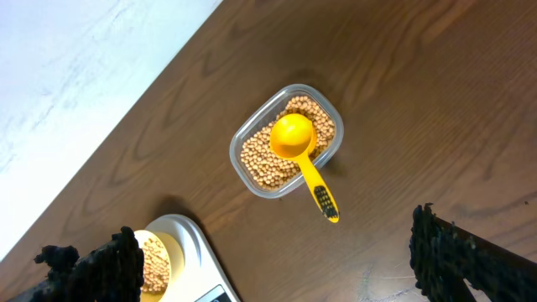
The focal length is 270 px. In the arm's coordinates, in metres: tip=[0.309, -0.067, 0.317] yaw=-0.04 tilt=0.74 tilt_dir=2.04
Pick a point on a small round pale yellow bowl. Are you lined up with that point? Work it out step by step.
Small round pale yellow bowl: at (176, 258)
Where the gripper would land if it went straight down: (362, 216)
Offset right in the picture ≈ -0.276 m
Offset up in the picture ≈ -0.068 m
Picture right, in the arm's axes = (cos(yaw), sin(yaw)) = (cos(-0.04), sin(-0.04)) = (0.999, -0.040)
Picture up, in the arm's axes = (-sin(yaw), cos(yaw)) = (0.040, 0.999)
Move = offset right * picture right + offset up * picture up = -0.276 * (0.999, -0.040) + (-0.068) * (0.040, 0.999) = (-0.278, -0.057) m
Target = tip + move = (0.309, -0.067) + (-0.278, -0.057) = (0.031, -0.124) m
Length of the move = sqrt((-0.278)^2 + (-0.057)^2) = 0.284 m
Lined up (within 0.02 m)? 0.284 >= 0.02, so no
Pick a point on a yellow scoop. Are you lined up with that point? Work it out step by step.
Yellow scoop: at (294, 135)
Where the gripper would land if it went straight down: (362, 216)
Offset right in the picture ≈ -0.081 m
Offset up in the picture ≈ 0.115 m
Picture right, in the arm's axes = (cos(yaw), sin(yaw)) = (cos(-0.04), sin(-0.04)) = (0.999, -0.040)
Picture up, in the arm's axes = (-sin(yaw), cos(yaw)) = (0.040, 0.999)
Move = offset right * picture right + offset up * picture up = -0.081 * (0.999, -0.040) + 0.115 * (0.040, 0.999) = (-0.076, 0.118) m
Target = tip + move = (0.309, -0.067) + (-0.076, 0.118) = (0.233, 0.051) m
Length of the move = sqrt((-0.076)^2 + 0.118^2) = 0.140 m
Lined up (within 0.02 m)? 0.140 >= 0.02, so no
